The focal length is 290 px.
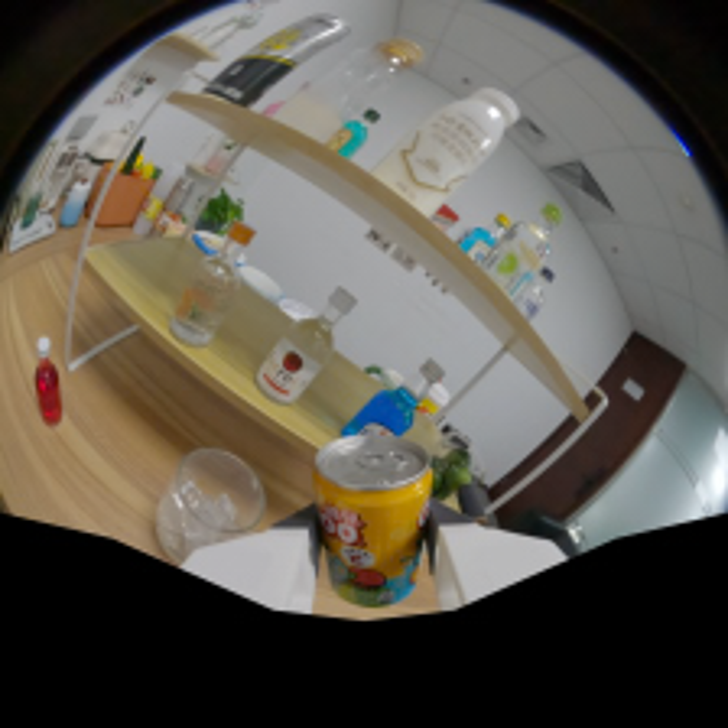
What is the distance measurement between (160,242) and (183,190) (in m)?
0.379

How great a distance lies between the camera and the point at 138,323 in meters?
0.167

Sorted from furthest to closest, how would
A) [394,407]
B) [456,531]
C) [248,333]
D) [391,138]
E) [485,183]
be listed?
[485,183]
[391,138]
[248,333]
[394,407]
[456,531]

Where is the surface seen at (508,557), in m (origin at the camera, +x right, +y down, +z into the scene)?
(0.043, 0.057, 0.061)

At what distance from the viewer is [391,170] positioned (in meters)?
0.145

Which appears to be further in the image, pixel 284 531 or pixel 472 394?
pixel 472 394

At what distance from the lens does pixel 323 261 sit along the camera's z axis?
1855mm

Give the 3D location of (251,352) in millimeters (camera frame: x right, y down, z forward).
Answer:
(-101, -12, 243)

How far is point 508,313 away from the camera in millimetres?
163

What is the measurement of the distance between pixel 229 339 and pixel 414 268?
6.012 feet

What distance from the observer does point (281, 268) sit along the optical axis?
1863mm

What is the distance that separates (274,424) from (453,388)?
7.256ft

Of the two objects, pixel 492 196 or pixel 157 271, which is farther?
pixel 492 196

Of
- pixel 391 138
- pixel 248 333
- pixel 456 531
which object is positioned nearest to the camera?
pixel 456 531

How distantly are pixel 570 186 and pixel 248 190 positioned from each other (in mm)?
2425

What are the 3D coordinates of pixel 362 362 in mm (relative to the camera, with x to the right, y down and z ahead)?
(-14, -28, 2156)

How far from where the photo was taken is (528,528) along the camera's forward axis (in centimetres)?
139.4

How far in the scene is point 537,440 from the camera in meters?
2.524

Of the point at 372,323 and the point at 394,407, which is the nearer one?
the point at 394,407

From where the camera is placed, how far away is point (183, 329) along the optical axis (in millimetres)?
177

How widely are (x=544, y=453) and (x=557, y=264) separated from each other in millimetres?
1875

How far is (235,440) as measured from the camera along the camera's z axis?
0.347 meters

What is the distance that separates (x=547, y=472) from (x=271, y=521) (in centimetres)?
287.8
